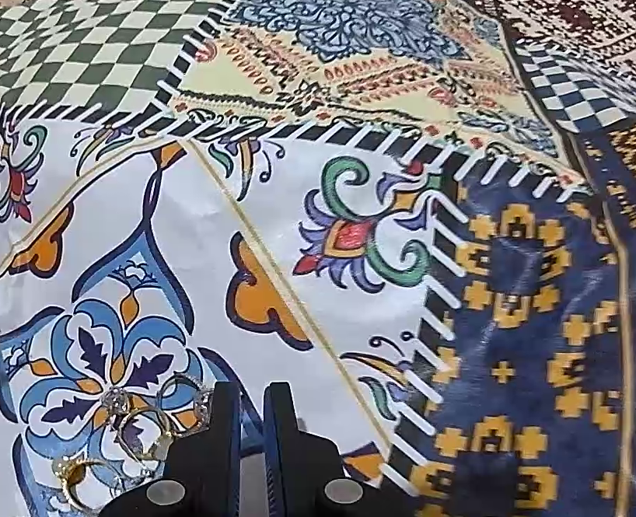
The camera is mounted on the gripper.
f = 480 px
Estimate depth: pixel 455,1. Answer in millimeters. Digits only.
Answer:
311
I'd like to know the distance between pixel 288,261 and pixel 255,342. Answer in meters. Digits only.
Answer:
0.028
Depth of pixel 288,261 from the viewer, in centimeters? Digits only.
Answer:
15.5
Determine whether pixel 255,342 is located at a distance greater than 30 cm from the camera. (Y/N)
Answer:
N.
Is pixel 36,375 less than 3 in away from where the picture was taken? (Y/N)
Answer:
N.
